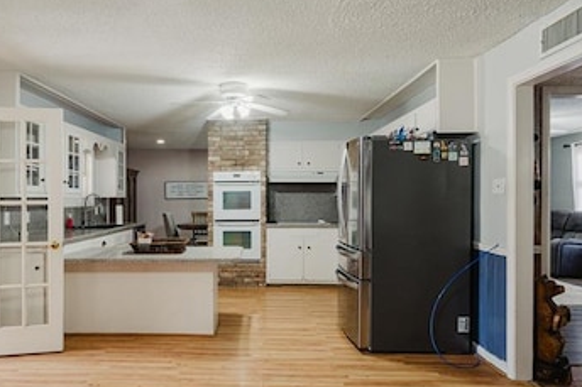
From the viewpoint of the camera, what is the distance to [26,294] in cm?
331

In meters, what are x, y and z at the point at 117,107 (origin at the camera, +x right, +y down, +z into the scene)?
(-2.13, -1.05, 5.24)

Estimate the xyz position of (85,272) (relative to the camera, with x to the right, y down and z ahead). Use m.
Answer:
(-1.84, 0.70, 3.77)

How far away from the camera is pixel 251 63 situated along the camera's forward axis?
3.75 meters

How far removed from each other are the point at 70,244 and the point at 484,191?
3.60 m

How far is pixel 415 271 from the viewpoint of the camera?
12.1 ft

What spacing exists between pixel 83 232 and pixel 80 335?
51.8 inches

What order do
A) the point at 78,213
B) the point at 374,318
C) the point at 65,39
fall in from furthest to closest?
the point at 78,213, the point at 374,318, the point at 65,39

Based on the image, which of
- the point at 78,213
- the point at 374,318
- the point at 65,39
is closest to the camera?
the point at 65,39

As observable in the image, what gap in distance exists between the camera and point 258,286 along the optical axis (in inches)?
244

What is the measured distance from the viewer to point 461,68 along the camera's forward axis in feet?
12.5

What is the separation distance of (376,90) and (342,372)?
2.88 m

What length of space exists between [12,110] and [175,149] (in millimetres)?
5760

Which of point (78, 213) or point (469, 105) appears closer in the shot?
point (469, 105)

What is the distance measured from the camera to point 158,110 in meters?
5.48

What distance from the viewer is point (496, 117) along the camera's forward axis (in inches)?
139

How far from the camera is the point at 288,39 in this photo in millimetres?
3240

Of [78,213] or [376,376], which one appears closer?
[376,376]

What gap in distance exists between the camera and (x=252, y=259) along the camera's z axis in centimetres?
608

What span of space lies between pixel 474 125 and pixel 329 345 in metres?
2.12

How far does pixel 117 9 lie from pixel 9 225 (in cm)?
195

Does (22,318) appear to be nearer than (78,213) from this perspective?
Yes

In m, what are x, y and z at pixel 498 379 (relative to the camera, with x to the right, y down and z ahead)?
(1.37, 1.27, 3.24)
